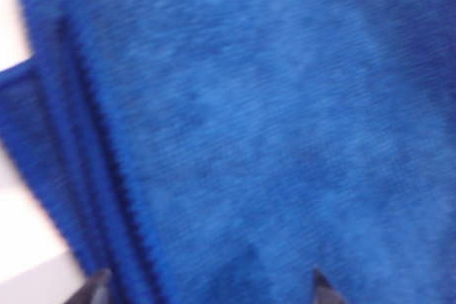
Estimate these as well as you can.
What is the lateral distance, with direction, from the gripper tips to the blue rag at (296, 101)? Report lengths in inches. My estimate is 0.9 in right.
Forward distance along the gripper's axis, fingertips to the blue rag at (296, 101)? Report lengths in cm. It's 5.6 cm.
